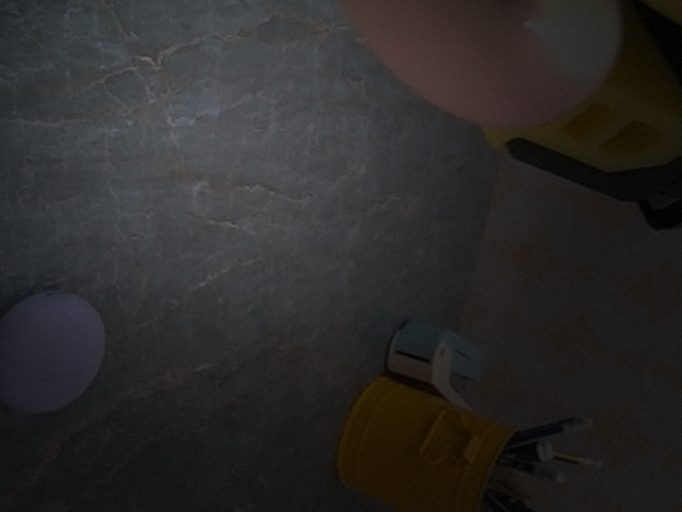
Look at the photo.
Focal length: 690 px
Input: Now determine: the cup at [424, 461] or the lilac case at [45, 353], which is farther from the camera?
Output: the cup
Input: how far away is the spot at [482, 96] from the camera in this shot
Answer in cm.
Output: 9.7 cm
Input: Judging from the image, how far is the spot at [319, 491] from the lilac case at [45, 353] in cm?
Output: 30.9 cm
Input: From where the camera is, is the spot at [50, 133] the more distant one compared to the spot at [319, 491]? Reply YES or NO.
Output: NO
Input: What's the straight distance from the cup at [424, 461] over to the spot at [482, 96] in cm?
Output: 43.6 cm
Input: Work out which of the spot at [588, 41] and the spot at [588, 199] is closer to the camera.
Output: the spot at [588, 41]
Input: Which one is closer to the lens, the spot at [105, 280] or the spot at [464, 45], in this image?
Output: the spot at [464, 45]
